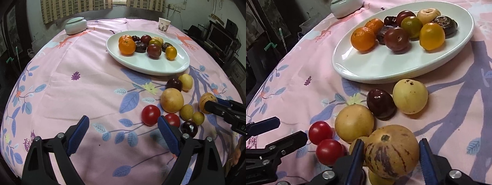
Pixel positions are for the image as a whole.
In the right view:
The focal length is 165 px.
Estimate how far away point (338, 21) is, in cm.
55.7
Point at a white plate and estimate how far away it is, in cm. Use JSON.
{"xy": [368, 68], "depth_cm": 26.1}
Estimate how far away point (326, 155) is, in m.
0.160
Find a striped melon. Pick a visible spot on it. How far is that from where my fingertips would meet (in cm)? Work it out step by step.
Where the fingertips would meet: at (394, 147), depth ~ 12.9 cm
Striped melon: at (392, 154), depth ~ 10.5 cm
Ahead = object depth - fingertip depth = 10.5 - 12.9 = -2.4 cm
Right of the fingertips ~ -0.1 cm
Down from the fingertips ~ -0.2 cm
Total distance = sqrt(ahead**2 + right**2 + down**2) = sqrt((-2.4)**2 + (-0.1)**2 + (-0.2)**2) = 2.4 cm
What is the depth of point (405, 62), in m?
0.241
